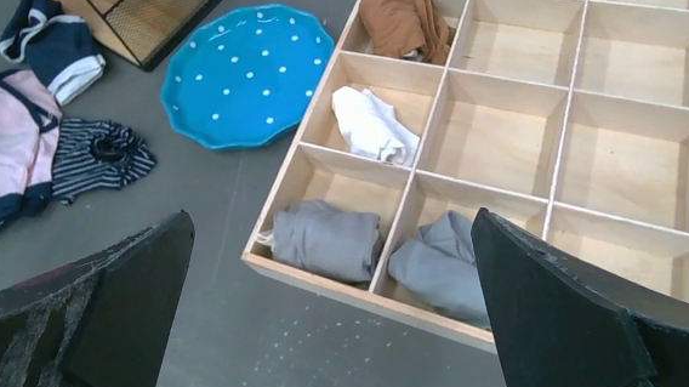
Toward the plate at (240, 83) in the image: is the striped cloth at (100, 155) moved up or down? up
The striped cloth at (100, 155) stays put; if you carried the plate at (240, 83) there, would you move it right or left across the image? left
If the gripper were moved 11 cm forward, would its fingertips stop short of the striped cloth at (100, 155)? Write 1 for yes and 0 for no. 1
